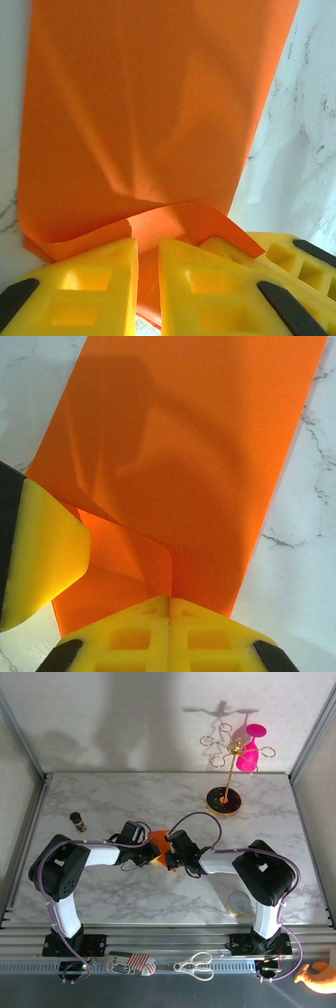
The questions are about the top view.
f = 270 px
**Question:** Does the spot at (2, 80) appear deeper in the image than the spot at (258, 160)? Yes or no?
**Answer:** No

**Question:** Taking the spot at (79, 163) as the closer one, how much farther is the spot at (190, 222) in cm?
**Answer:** 4.4 centimeters

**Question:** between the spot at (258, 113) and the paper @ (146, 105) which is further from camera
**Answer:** The spot at (258, 113)

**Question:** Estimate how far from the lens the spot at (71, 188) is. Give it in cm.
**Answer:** 6.6 centimeters

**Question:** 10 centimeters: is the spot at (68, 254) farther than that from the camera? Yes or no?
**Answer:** No

